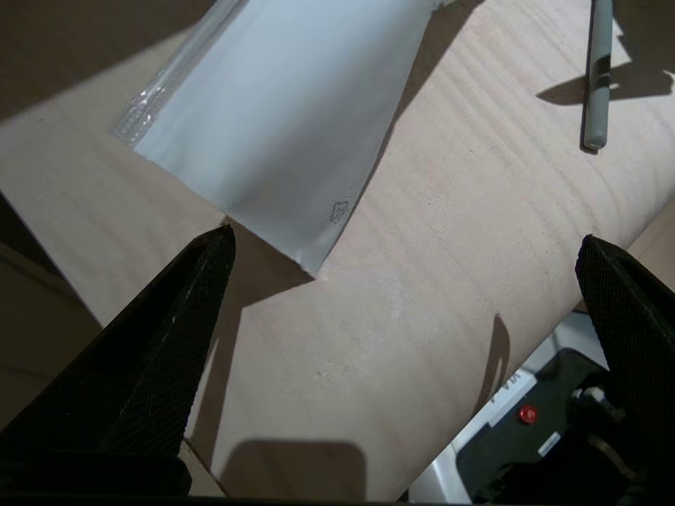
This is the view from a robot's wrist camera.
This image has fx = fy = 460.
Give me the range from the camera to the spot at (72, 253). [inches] 6.8 in
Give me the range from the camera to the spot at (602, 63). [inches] 8.4 in
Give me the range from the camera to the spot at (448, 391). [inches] 6.4 in
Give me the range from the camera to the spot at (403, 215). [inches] 7.2 in
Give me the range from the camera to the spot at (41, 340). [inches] 28.2 in
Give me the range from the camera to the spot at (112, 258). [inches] 6.8 in
